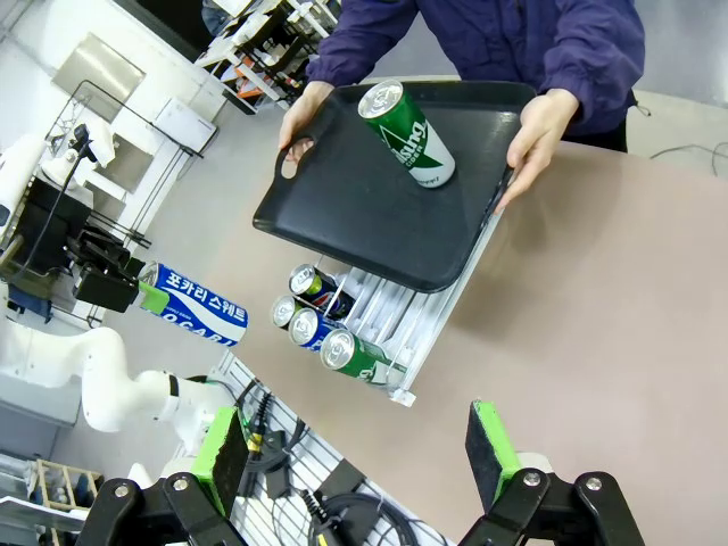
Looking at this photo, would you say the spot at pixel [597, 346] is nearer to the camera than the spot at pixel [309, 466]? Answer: yes
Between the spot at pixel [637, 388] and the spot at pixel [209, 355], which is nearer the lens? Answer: The closer one is the spot at pixel [637, 388].
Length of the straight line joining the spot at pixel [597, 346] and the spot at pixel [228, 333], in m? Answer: Estimated: 0.441 m.
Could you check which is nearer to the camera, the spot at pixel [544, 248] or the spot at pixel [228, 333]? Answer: Looks like the spot at pixel [228, 333].
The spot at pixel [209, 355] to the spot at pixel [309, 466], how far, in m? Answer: approx 1.854 m
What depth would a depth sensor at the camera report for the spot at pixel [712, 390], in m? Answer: 0.342 m or so.
